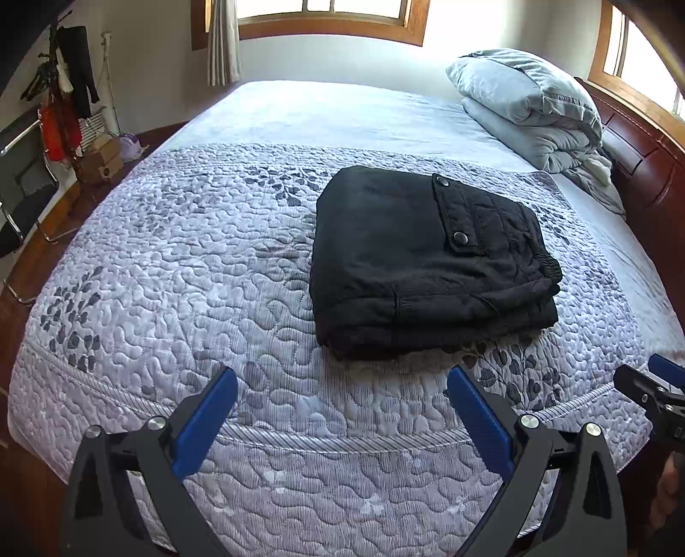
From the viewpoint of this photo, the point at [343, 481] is 7.6 inches away.
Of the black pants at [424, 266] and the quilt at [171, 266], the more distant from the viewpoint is the quilt.
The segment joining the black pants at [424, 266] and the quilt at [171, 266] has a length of 12.8 inches.
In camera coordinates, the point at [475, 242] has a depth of 10.9 inches.
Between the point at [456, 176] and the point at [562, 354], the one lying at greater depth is the point at [456, 176].
